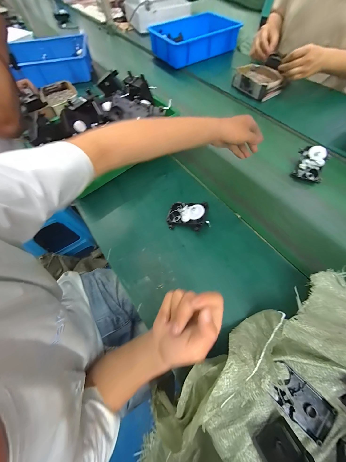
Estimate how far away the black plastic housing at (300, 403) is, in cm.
28.0
